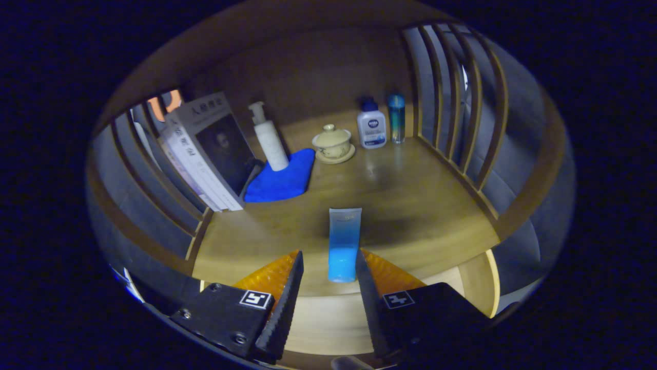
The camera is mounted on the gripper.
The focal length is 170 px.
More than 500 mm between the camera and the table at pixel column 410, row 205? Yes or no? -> No.
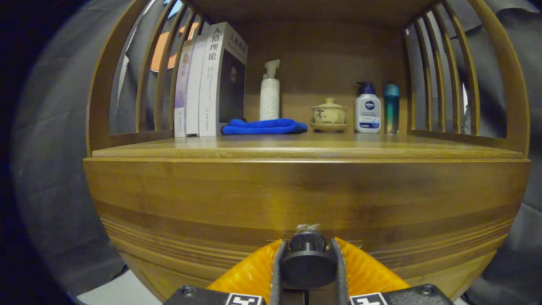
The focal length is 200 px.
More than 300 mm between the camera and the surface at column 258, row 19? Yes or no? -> Yes.
